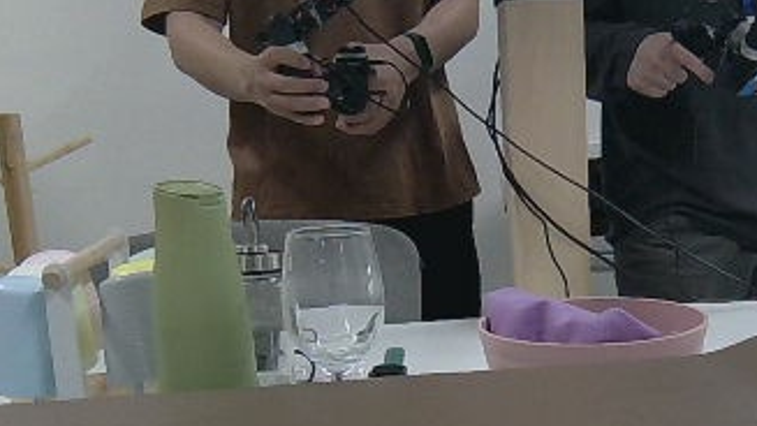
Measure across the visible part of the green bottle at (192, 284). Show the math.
Actual size ≈ 5.8 cm
Edges: (156, 287), (242, 282)
Size in the image = √((242 - 156)² + (287 - 282)²) = 86 px
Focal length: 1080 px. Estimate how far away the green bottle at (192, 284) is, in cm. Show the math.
Depth = focal length · actual size / size in the image = 1080 · 5.8 / 86 = 72.8 cm
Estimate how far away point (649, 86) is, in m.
1.496
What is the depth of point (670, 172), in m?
1.660
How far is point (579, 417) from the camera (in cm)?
62.3
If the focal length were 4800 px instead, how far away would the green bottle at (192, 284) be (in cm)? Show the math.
Depth = focal length · actual size / size in the image = 4800 · 5.8 / 86 = 323.7 cm
